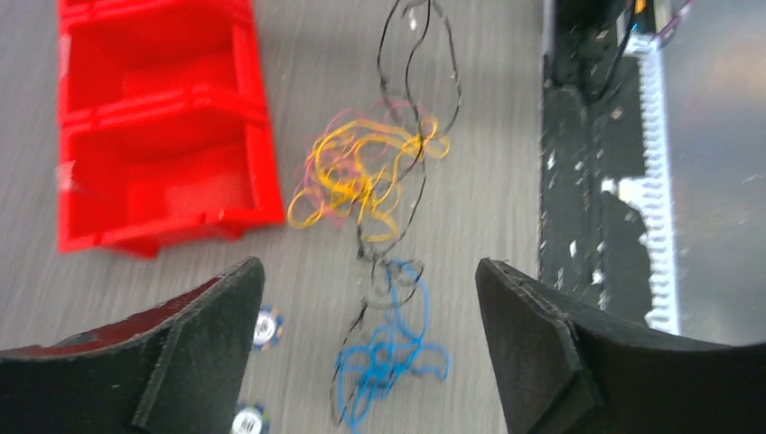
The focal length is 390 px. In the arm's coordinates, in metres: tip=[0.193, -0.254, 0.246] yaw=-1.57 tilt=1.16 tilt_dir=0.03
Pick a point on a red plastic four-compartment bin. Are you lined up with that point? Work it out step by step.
Red plastic four-compartment bin: pixel (168, 181)
Where the gripper would land if lowered vertically: (393, 306)
Gap right in the picture ≈ -0.241 m
Gap up in the picture ≈ 0.131 m
Picture right, in the arm's axes = (cos(yaw), sin(yaw)) = (cos(-1.57), sin(-1.57)) = (0.001, -1.000)
Picture up, in the arm's axes = (-sin(yaw), cos(yaw)) = (1.000, 0.001)
Move = gap right × picture right + gap up × picture up = -0.241 × (0.001, -1.000) + 0.131 × (1.000, 0.001) = (0.131, 0.241) m
Target = tip + move = (0.193, -0.254) + (0.131, 0.241) = (0.324, -0.013) m
Length of the move = √(0.131² + 0.241²) = 0.274 m
Lined up (within 0.02 m)? 0.274 ≥ 0.02, so no
